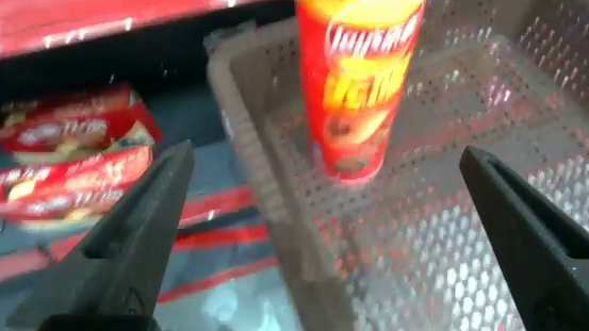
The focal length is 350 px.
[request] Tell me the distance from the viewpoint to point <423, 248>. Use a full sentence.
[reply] The camera sees point <423, 248> at a depth of 29.0 centimetres.
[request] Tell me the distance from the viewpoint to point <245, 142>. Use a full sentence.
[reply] The camera sees point <245, 142> at a depth of 26.2 centimetres.
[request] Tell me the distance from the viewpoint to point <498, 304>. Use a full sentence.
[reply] The camera sees point <498, 304> at a depth of 26.7 centimetres.
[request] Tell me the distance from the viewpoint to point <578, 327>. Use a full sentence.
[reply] The camera sees point <578, 327> at a depth of 6.6 centimetres.
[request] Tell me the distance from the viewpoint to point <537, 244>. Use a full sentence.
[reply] The camera sees point <537, 244> at a depth of 7.8 centimetres.
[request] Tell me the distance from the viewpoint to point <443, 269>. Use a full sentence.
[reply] The camera sees point <443, 269> at a depth of 28.2 centimetres.
